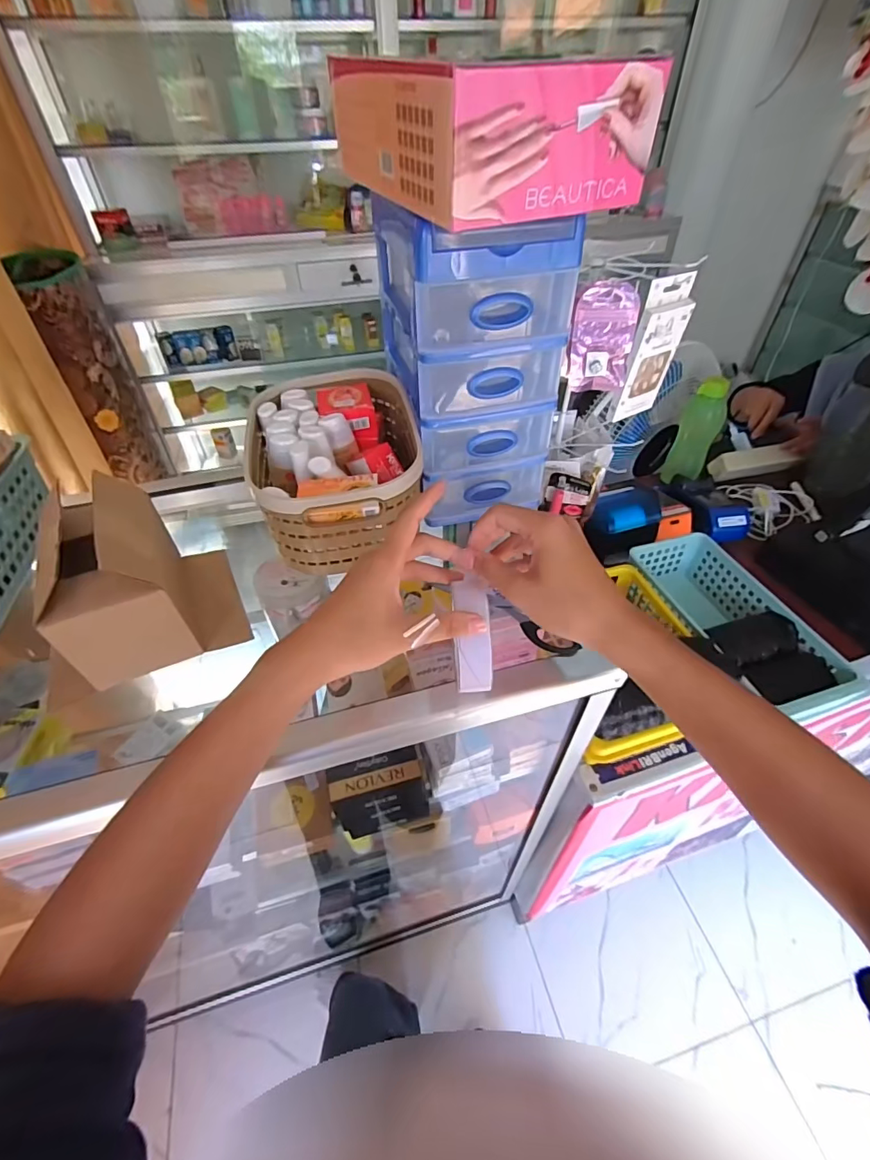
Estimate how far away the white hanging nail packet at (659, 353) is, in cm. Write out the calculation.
Edges: (680, 271), (633, 417)
Physical size ≈ 16.3 cm
Apparent size = √((680 - 633)² + (417 - 271)²) = 153 px
Focal length ≈ 480 px
Distance = focal length · physical size / apparent size = 480 · 16.3 / 153 = 51.1 cm
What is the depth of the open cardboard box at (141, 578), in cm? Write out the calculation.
Edges: (94, 473), (161, 669)
Physical size ≈ 16.7 cm
Apparent size = √((161 - 94)² + (669 - 473)²) = 207 px
Distance = focal length · physical size / apparent size = 480 · 16.7 / 207 = 38.7 cm
